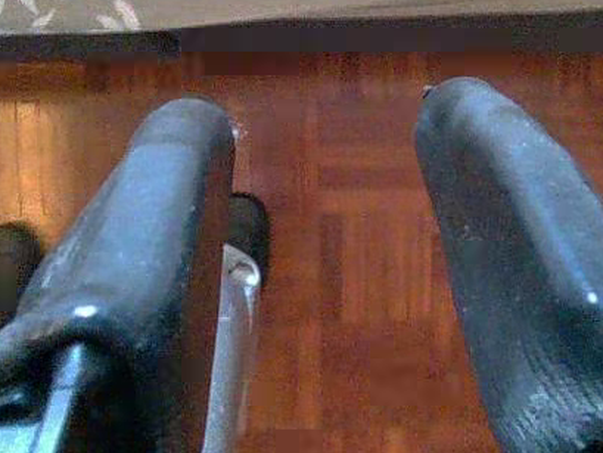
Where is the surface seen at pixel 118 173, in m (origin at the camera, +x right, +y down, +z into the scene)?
(-0.022, -0.006, 0.070)

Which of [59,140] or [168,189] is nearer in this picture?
[168,189]

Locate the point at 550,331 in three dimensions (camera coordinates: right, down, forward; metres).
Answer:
(0.026, 0.011, 0.060)

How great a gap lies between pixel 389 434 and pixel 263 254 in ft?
0.920

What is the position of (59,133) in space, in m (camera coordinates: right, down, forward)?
(-0.273, -0.105, 0.662)

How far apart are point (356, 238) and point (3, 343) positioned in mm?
635

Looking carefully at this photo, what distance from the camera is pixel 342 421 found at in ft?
2.383

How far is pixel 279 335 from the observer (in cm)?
71.1

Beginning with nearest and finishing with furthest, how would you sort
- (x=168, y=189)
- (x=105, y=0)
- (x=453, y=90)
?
(x=168, y=189) → (x=453, y=90) → (x=105, y=0)

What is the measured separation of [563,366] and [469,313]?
0.063 feet

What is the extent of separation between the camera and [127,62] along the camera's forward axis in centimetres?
63.6

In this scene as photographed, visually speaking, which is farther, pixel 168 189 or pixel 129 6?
pixel 129 6

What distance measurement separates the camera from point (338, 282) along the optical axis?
2.299ft

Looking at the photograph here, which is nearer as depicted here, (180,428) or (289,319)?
(180,428)

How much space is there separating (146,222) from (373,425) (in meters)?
0.713

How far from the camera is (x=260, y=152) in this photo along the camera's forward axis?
2.205 ft

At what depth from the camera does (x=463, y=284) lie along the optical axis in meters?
0.081

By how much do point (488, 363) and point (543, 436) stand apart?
11mm

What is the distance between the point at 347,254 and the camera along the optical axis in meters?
0.695

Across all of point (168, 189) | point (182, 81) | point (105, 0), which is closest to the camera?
point (168, 189)

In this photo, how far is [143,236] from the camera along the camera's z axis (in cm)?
6.1

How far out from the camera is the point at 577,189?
6.4 centimetres

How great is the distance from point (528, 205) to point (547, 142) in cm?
1.3
